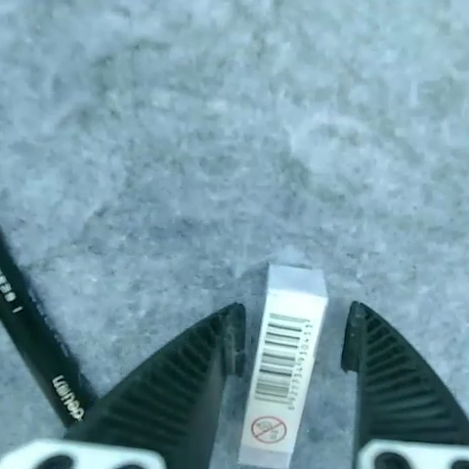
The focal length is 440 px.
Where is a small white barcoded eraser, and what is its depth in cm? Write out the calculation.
Pixel: (285, 375)
Endpoints: (254, 362), (312, 372)
Span in the image = √((312 - 254)² + (372 - 362)²) = 59 px
Real span ≈ 1.5 cm
Distance = focal length × real span / span in the image = 440 × 1.5 / 59 = 11.2 cm
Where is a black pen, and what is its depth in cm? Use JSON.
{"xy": [13, 304], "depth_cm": 11.8}
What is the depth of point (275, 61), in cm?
10.1
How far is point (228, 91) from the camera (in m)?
0.10
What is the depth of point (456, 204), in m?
0.11
